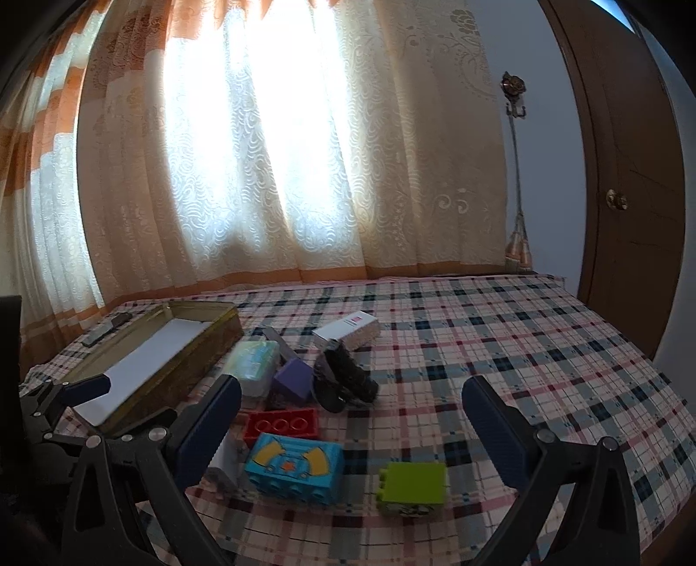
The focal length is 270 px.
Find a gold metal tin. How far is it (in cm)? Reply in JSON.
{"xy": [187, 362], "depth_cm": 27.6}
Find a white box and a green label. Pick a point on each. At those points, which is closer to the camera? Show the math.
White box: pixel (349, 329), depth ≈ 33.2 cm
Green label: pixel (254, 364), depth ≈ 25.2 cm
Compare the depths: 25.2 < 33.2
Closer: green label
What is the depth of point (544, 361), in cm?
25.5
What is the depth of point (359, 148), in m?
0.463
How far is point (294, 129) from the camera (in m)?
0.438
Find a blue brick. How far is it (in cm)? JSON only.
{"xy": [293, 466], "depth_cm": 15.5}
